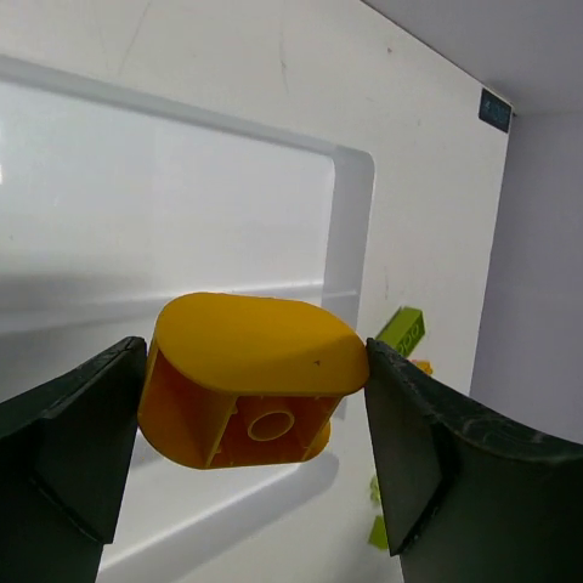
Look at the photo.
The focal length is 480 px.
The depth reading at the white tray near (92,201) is 23.2cm.
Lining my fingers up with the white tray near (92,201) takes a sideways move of 8.3cm left.
